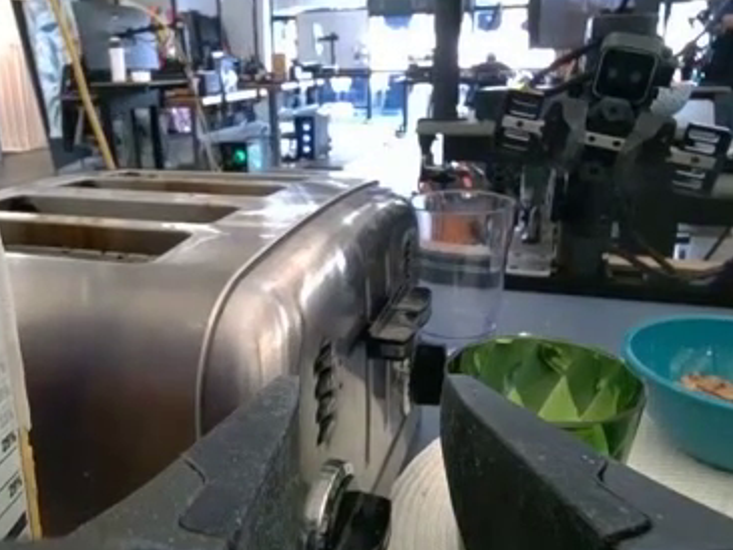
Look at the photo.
Query: Depth of point (x=731, y=514) from the viewer? Measure in meters.
Result: 0.388 meters
Query: Compared to point (x=332, y=438), how much farther from the lens is point (x=458, y=127)? Measure in meters.
Result: 0.886 meters
Query: Point (x=422, y=458): how much farther than point (x=65, y=276)? Measure in meters.
Result: 0.193 meters
Query: From the camera, how far is point (x=292, y=243)? Measure in meters.
Result: 0.286 meters
